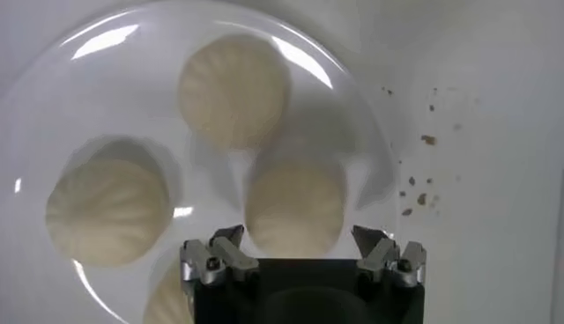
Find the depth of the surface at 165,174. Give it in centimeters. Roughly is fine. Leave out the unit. 24
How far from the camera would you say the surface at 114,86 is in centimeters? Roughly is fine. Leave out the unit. 22
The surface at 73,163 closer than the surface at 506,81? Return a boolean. True
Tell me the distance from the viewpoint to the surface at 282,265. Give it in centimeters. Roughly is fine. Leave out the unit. 16
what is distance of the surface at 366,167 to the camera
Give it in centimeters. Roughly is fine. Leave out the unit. 25
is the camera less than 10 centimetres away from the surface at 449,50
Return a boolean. False
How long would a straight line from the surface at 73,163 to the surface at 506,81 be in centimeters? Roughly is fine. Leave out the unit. 38
